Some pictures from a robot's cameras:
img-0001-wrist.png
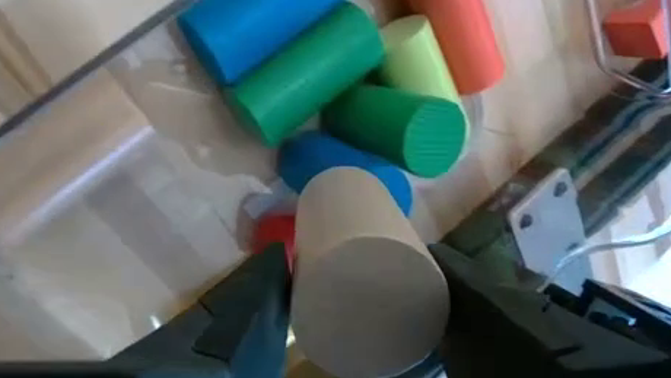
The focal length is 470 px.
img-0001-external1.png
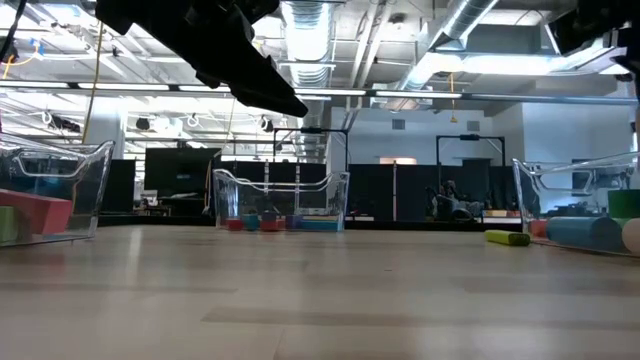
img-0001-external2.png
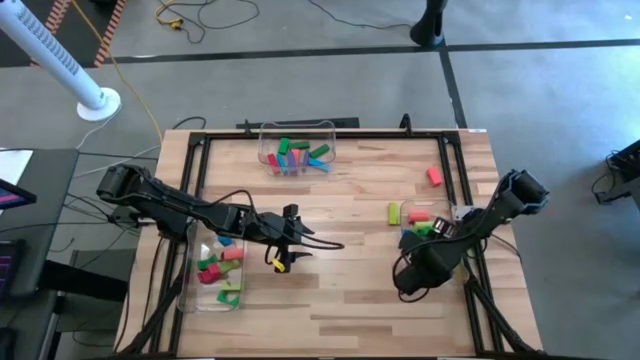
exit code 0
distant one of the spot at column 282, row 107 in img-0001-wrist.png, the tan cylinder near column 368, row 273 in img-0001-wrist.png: the spot at column 282, row 107 in img-0001-wrist.png
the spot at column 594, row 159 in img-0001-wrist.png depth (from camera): 30.7 cm
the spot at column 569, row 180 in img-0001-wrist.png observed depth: 29.3 cm
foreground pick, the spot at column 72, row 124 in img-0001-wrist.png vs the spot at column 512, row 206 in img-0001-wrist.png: the spot at column 72, row 124 in img-0001-wrist.png
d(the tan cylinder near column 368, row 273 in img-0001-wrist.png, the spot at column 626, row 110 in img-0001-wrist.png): 29.4 cm
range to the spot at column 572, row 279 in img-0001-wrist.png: 32.1 cm
